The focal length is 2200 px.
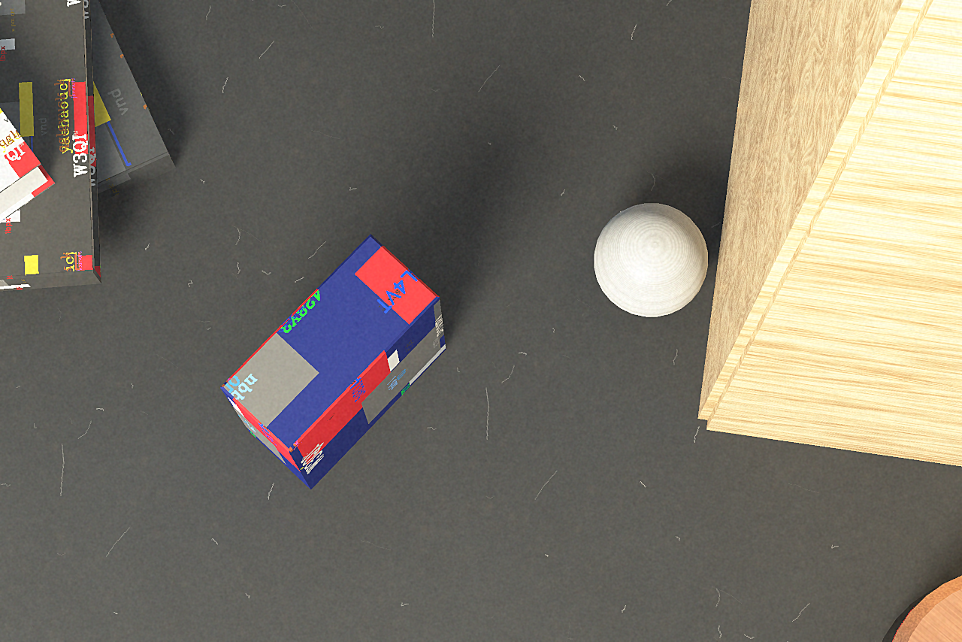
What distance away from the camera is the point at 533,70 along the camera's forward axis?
2.647 feet

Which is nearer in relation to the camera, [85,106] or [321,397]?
[321,397]

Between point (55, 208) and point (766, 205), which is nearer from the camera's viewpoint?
point (766, 205)

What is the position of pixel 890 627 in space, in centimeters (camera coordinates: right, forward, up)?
(14.0, 75.5, -10.5)

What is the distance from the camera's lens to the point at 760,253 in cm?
60.5

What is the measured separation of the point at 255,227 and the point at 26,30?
0.11 m

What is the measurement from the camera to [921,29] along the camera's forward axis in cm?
38.1

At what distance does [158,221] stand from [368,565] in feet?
0.48

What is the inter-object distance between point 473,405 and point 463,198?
3.00 inches

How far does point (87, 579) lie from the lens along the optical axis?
768 mm

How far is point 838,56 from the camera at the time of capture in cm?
47.4

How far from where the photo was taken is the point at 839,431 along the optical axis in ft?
2.44

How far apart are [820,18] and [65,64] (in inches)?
13.16

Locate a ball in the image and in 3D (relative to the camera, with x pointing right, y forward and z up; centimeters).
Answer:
(651,259), at (5.8, 75.0, 2.1)

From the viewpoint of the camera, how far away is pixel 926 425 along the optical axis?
713 mm

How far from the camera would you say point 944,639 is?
72.6 centimetres

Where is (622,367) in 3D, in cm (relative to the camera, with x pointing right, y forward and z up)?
(5.0, 78.2, -1.7)

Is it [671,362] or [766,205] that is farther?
[671,362]
